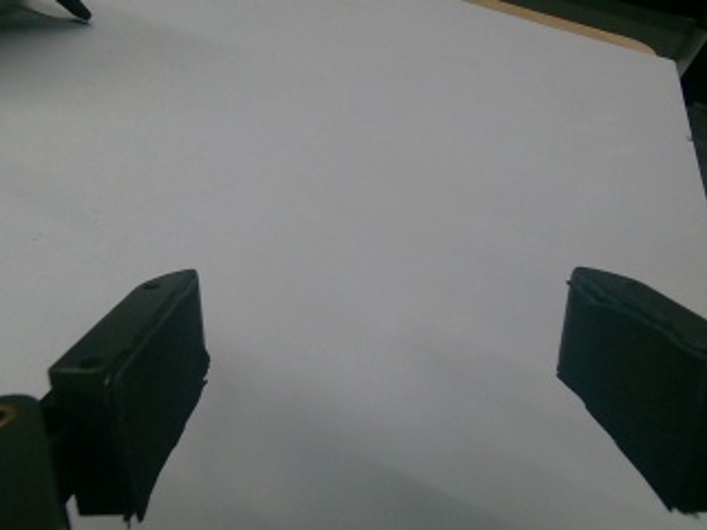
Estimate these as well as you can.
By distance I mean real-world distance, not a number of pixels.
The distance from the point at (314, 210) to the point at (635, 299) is 127 mm.
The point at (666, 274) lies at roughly 202 mm from the camera.
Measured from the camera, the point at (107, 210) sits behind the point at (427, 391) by 26 mm.
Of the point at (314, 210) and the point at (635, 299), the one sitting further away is the point at (314, 210).
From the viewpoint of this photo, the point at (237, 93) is 239 mm away.
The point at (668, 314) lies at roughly 77 mm from the camera.
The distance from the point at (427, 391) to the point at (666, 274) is 127 mm.
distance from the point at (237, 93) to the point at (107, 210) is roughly 100 mm
